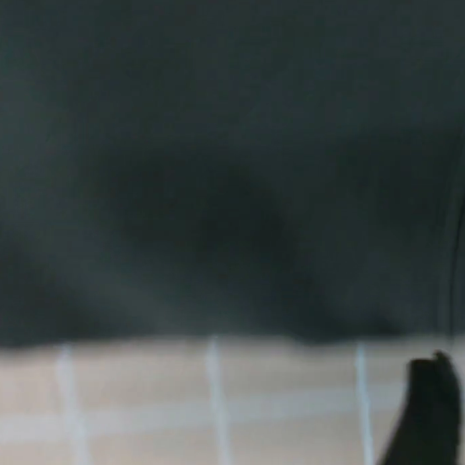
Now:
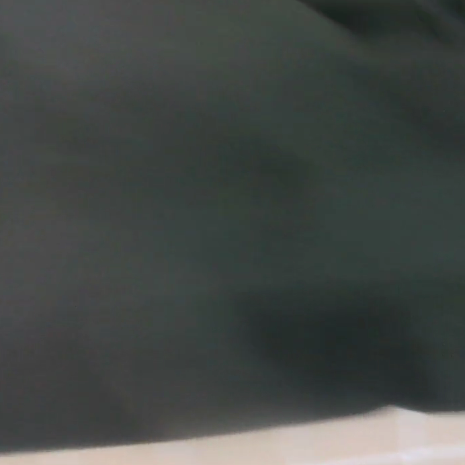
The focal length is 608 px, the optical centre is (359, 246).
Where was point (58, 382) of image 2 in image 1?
out of view
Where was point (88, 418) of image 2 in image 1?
out of view
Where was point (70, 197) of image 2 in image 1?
out of view
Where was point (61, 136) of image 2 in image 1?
out of view
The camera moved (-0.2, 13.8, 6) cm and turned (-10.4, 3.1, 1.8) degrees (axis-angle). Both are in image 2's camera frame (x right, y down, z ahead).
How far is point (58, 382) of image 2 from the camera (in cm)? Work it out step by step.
Match in image 1: out of view, so can't triangulate
Depth ≈ 21.4 cm
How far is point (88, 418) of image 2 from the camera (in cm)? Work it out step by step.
Match in image 1: out of view, so can't triangulate
Depth ≈ 22.1 cm
